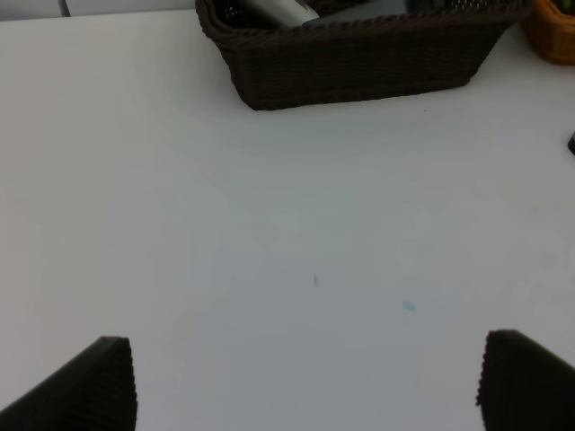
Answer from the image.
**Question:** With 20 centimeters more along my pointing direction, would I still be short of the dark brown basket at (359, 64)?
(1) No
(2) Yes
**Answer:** 2

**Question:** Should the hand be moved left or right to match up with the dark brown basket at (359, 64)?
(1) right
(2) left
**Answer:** 1

